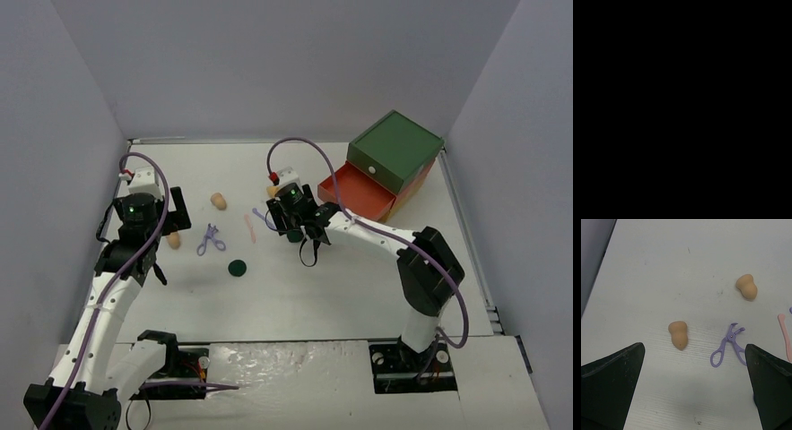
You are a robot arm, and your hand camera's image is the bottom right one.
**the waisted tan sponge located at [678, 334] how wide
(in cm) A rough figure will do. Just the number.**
3

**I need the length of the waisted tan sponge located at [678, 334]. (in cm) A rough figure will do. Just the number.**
6

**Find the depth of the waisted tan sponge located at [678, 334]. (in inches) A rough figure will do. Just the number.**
13

